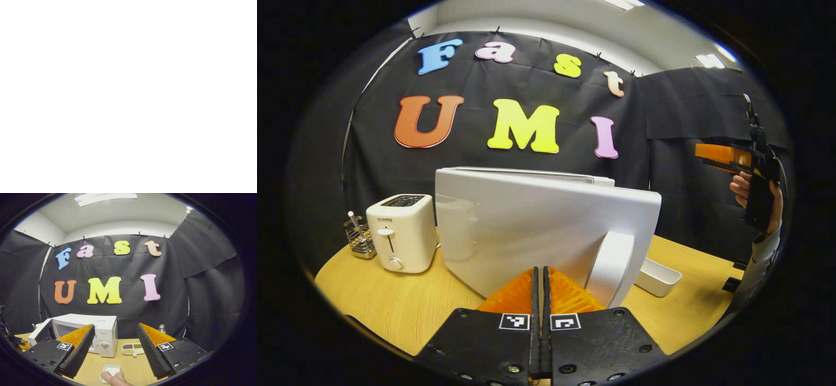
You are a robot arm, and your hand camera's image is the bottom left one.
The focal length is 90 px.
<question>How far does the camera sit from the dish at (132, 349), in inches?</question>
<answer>Maybe 17.0 in.</answer>
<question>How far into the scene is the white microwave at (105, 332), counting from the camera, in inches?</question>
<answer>Maybe 13.7 in.</answer>
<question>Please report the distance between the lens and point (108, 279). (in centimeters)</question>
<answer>84.9 cm from the camera.</answer>
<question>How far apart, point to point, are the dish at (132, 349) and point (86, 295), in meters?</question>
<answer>Roughly 0.696 m in a straight line.</answer>
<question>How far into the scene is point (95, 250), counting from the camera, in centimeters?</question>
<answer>89.0 cm.</answer>
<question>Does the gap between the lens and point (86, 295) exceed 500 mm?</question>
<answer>Yes</answer>
